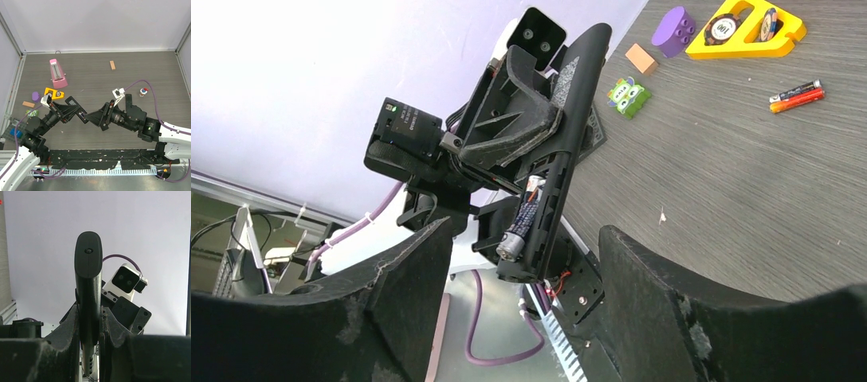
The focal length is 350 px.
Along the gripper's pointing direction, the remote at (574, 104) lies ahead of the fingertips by 6.4 centimeters.
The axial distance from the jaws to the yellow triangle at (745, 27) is 33.2 centimeters.
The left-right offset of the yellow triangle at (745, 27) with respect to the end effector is 25.9 centimeters right.
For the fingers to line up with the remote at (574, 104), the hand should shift 2.5 centimeters right.
